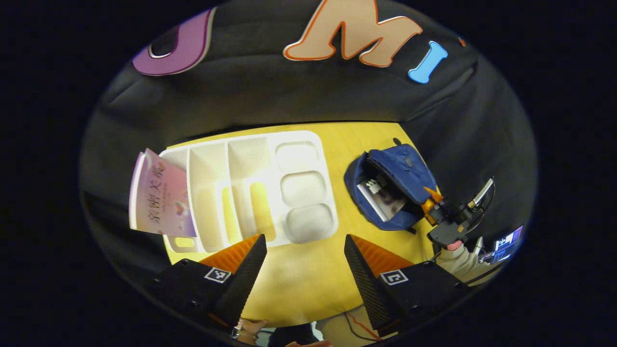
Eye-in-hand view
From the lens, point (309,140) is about 317 mm away.
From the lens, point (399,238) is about 454 mm away.
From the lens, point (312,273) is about 359 mm away.
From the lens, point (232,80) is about 251 mm away.
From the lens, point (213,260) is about 80 mm away.
